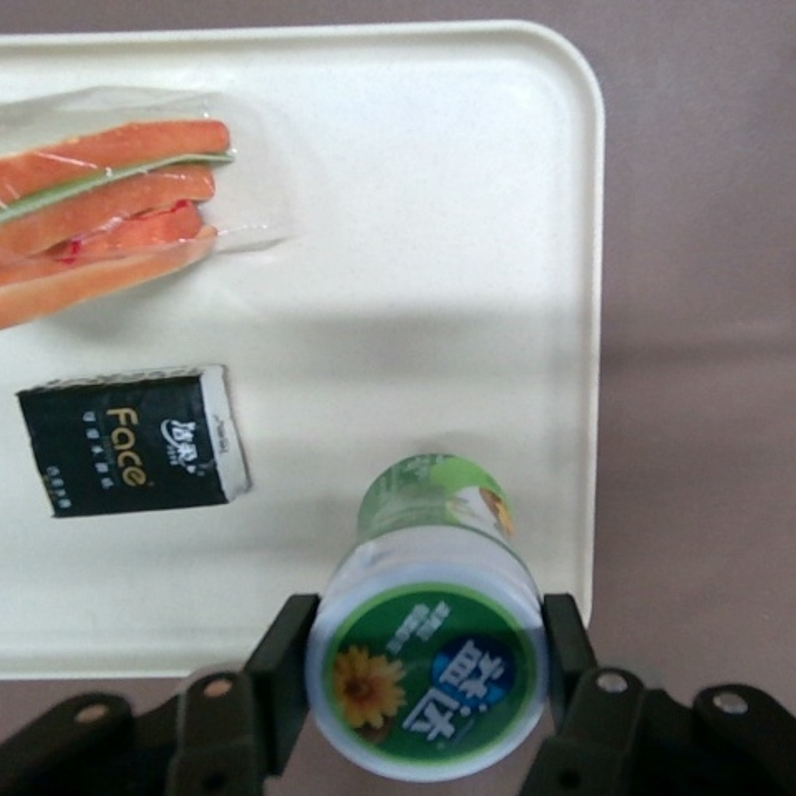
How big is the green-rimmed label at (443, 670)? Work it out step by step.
Physical size: about 4.5 cm
Edge pixels: (329, 699), (531, 648)
Apparent size = sqrt((531 - 329)^2 + (699 - 648)^2) = 208 px
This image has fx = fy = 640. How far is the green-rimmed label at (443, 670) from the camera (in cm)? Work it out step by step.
Distance = focal length * physical size / apparent size = 640 * 4.5 / 208 = 13.8 cm
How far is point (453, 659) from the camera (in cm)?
13.6
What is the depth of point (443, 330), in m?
0.260
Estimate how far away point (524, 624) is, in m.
0.136
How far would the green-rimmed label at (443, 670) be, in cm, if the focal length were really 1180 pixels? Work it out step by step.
Distance = focal length * physical size / apparent size = 1180 * 4.5 / 208 = 25.5 cm
